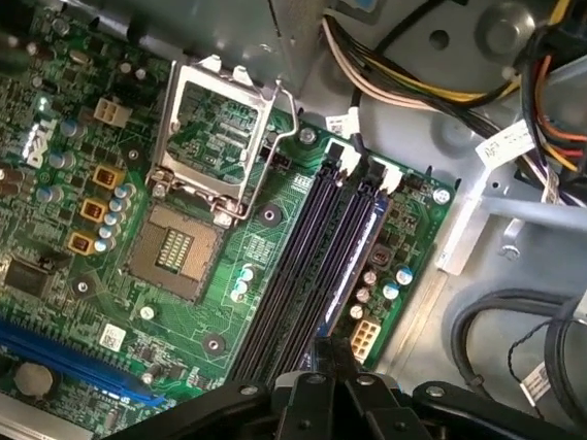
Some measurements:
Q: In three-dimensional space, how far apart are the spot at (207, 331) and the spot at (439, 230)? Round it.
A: 0.13 m
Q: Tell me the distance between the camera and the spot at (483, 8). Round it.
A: 0.20 m
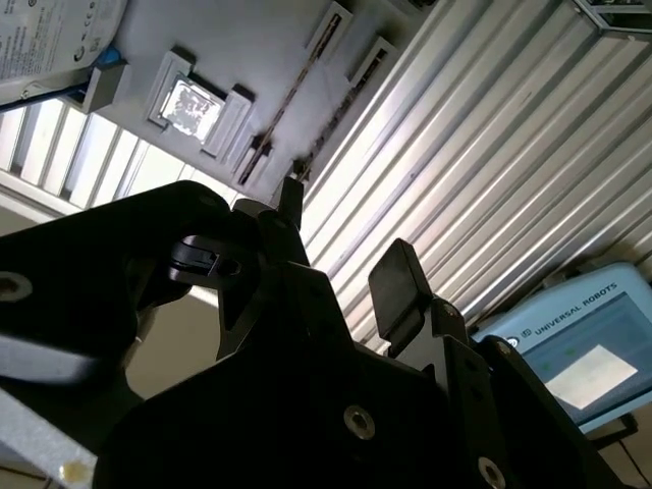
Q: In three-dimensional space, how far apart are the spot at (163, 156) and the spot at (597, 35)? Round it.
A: 0.33 m
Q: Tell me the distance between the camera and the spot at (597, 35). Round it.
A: 0.28 m
